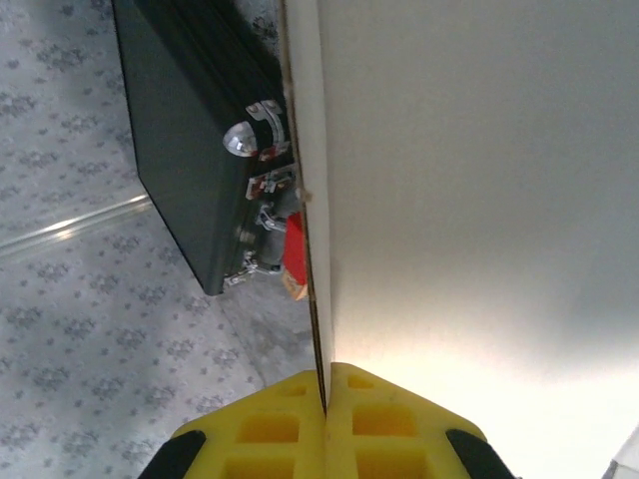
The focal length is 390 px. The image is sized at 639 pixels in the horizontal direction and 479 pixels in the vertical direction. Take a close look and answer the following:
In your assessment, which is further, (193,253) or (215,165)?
(193,253)

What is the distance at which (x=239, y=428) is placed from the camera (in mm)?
67

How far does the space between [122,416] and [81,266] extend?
0.919 ft

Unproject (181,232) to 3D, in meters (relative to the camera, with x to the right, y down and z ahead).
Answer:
(-0.159, -0.009, 0.444)

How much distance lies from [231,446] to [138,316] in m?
0.74

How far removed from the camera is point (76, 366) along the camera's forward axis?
65.8cm

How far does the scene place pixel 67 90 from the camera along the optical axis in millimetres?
482

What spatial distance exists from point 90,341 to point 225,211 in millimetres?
536

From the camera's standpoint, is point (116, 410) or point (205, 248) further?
point (116, 410)

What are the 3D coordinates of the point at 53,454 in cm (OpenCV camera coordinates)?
(-41.7, 33.5, 60.2)

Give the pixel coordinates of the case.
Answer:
(189, 130)

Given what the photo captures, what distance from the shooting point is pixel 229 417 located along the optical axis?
0.226ft

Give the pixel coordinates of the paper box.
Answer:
(469, 199)

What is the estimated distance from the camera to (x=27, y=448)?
0.60 metres

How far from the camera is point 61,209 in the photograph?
0.69 metres

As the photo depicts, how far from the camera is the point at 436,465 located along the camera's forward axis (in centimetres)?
5.5

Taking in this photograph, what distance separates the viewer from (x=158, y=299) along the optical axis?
74.4cm

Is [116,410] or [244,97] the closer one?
[244,97]

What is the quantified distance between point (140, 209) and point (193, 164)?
54.7 centimetres
